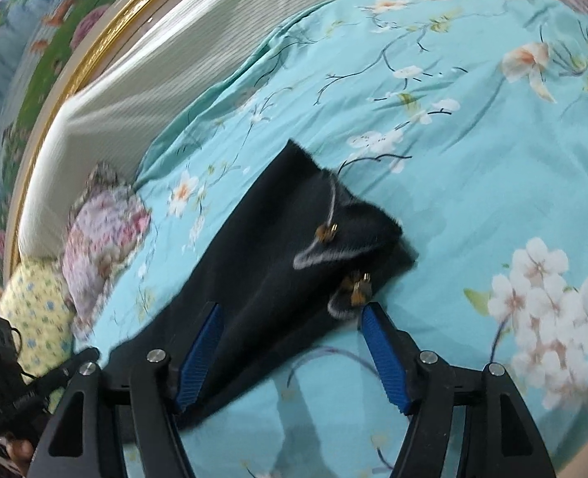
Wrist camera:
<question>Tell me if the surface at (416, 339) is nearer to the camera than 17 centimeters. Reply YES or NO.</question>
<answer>YES</answer>
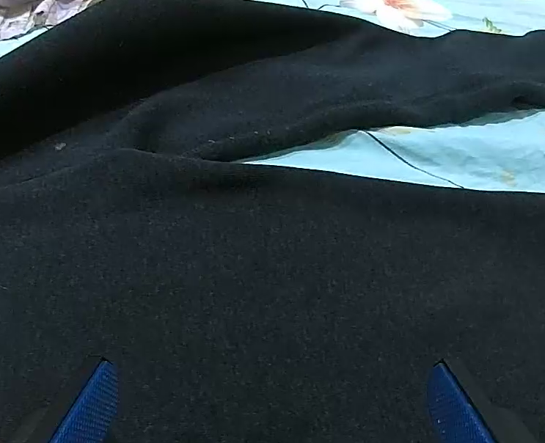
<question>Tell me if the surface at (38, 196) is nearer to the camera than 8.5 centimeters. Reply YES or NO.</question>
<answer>NO</answer>
